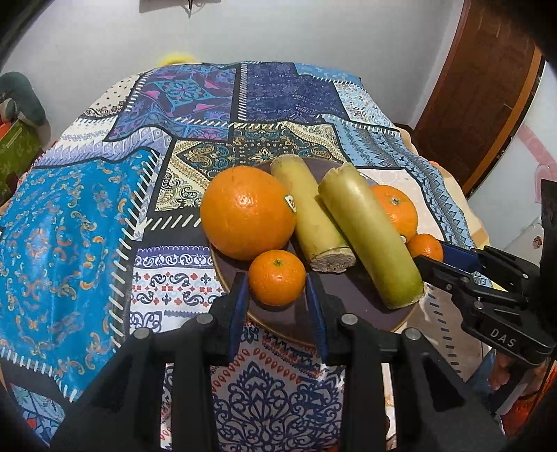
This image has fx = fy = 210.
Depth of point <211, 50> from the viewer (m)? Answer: 0.808
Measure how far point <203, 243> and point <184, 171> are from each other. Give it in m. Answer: 0.098
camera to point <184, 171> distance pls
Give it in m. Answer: 0.211
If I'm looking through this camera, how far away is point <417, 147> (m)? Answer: 1.742
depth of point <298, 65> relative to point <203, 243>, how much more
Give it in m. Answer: 0.252
